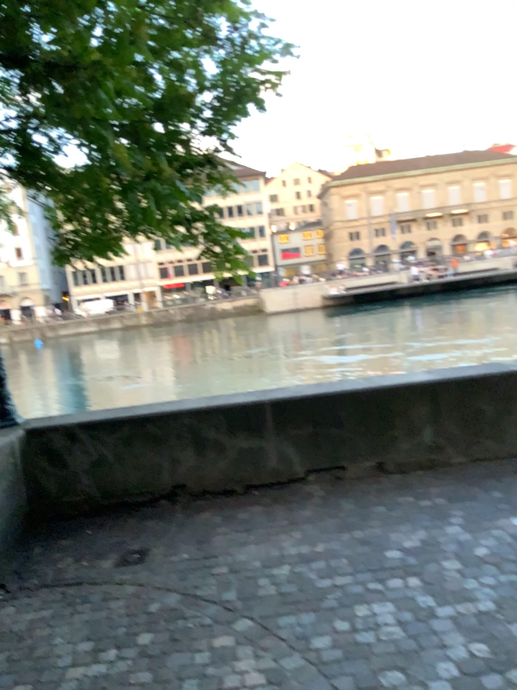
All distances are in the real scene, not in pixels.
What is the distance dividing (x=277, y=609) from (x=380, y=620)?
0.51 metres

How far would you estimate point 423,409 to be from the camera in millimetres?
4363

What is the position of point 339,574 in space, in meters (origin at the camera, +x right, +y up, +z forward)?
(0.44, -1.27, 3.05)

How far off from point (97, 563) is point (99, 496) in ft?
3.05

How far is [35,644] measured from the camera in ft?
9.22

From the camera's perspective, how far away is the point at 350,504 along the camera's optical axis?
401cm

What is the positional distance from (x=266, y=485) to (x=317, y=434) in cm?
58

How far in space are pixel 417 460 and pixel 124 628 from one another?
2518mm

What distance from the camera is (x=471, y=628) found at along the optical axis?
7.97 feet

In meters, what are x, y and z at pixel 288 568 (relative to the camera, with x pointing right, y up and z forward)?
(0.17, -1.30, 3.19)

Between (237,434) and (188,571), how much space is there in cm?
128

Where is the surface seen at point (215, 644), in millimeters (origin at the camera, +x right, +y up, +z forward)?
(-191, -1394, 2588)

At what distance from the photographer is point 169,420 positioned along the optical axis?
4.45 m

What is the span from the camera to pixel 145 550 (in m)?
3.76

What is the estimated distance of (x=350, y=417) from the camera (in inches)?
173

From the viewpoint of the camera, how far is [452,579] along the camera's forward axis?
111 inches

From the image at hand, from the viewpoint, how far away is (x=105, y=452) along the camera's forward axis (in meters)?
4.49
